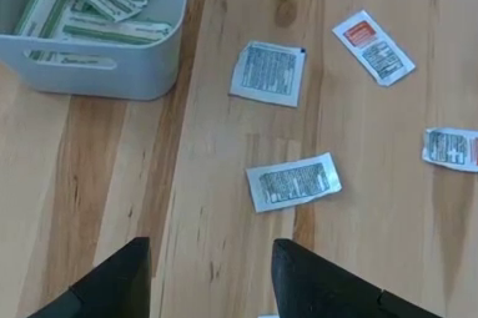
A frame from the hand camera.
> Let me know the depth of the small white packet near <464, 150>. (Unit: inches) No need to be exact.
About 11 inches from the camera.
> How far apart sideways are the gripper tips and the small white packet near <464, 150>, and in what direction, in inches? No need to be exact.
Something like 8 inches right.
